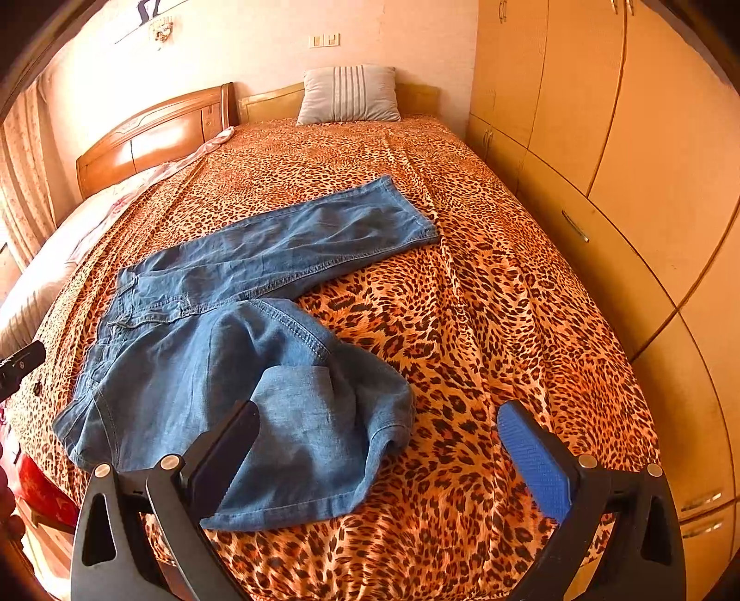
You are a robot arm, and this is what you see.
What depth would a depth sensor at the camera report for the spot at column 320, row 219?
44 cm.
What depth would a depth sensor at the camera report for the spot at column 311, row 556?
16 cm.
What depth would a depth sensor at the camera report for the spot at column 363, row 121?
109 cm.
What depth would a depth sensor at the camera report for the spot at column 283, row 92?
123 cm.
